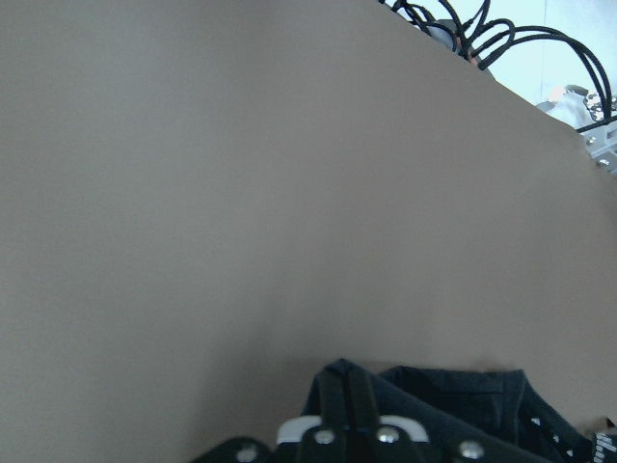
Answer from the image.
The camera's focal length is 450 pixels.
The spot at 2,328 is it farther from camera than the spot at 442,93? no
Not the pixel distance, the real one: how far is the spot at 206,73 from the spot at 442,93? 21.9 cm
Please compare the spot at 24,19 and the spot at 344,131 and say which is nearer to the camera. the spot at 24,19
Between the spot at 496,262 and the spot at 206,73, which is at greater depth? the spot at 496,262
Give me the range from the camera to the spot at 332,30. 37.8 cm
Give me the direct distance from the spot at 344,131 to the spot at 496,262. 16.9 cm
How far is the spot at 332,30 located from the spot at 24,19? 22.4 cm
